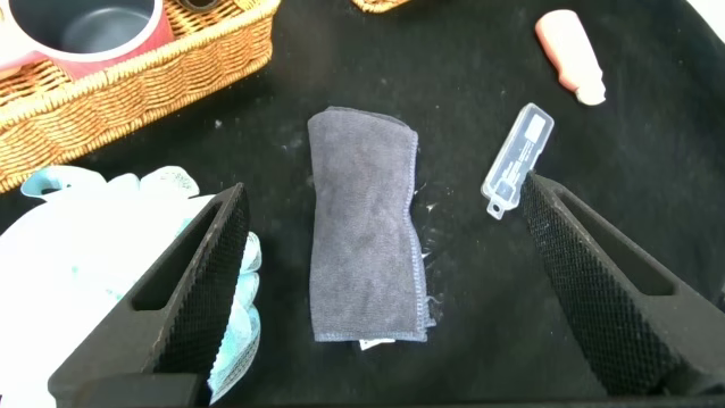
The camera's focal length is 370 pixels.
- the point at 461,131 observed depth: 0.367 m.
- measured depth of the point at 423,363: 0.282 m.
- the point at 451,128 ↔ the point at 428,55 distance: 0.088 m.
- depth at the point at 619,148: 0.426 m.
